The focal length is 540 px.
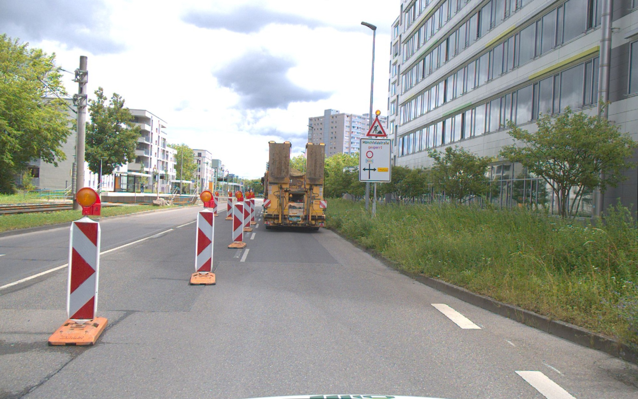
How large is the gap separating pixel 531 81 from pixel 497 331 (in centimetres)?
2648

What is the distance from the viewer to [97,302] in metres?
5.81

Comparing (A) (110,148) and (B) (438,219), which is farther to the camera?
(A) (110,148)

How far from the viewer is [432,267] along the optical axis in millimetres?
9983

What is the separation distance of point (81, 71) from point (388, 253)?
23.2m

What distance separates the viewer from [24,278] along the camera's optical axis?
8.97m

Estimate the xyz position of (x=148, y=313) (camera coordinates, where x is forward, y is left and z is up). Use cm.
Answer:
(671, 219, -140)

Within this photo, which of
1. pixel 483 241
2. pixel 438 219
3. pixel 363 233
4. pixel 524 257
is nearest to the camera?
pixel 524 257

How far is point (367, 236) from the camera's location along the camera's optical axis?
15.6m

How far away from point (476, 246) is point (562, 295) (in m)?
2.97

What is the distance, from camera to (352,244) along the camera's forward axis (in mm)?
16918

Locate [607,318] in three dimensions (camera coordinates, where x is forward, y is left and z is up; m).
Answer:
(5.84, -3.09, -1.26)

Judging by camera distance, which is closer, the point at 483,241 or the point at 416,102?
the point at 483,241

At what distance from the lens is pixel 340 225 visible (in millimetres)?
22212

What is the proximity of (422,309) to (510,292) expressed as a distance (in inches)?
50.3

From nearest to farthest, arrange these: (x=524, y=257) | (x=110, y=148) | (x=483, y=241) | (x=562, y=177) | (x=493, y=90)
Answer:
(x=524, y=257) < (x=483, y=241) < (x=562, y=177) < (x=493, y=90) < (x=110, y=148)

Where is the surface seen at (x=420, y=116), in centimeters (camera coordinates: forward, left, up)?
(5154, -922, 725)

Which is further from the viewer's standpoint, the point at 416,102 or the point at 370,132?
the point at 416,102

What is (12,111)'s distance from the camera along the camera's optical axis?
183 feet

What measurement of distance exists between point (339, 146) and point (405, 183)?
425 inches

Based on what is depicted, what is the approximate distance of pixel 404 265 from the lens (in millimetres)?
11007

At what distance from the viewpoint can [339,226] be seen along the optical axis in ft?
73.0

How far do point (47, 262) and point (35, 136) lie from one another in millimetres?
57582
